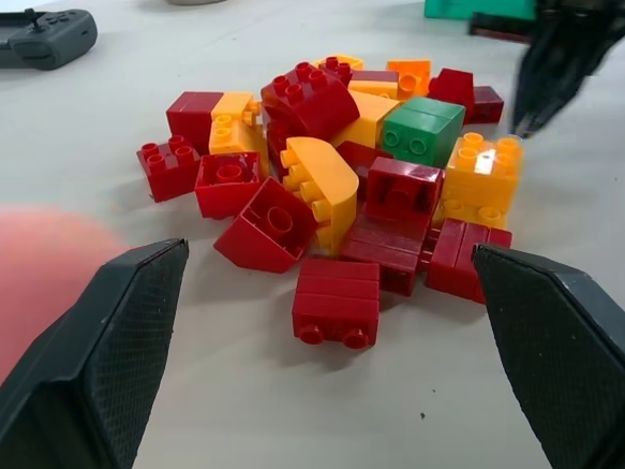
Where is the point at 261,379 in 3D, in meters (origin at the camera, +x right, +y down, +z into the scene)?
(-0.020, 0.055, 0.161)

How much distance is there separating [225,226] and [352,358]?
0.101 m

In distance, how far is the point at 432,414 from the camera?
0.145 meters

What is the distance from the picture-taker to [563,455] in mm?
71

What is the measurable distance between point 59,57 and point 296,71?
0.314 metres

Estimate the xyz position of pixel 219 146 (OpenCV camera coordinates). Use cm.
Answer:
(-5.0, -4.7, 22.5)

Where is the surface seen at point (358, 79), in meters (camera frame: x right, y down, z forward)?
(0.030, -0.100, 0.272)

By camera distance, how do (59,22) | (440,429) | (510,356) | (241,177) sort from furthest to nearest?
(59,22) > (241,177) > (440,429) > (510,356)

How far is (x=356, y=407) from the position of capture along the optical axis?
0.150 meters

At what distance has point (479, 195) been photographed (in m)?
0.205

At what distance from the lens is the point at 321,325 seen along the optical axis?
15.9 cm

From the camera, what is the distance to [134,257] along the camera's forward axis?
80mm

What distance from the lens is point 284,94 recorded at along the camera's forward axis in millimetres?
226

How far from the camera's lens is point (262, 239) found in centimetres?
18.3

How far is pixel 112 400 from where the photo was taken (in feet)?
0.207

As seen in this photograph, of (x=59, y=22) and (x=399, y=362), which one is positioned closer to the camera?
(x=399, y=362)

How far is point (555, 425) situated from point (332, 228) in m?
0.127

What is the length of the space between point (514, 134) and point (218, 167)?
0.175 m

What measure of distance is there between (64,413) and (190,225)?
17.7cm

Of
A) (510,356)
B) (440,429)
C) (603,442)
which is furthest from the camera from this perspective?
(440,429)

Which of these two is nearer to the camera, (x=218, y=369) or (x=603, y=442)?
(x=603, y=442)

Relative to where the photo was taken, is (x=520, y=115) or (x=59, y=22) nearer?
(x=520, y=115)

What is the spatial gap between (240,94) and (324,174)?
10.2 centimetres
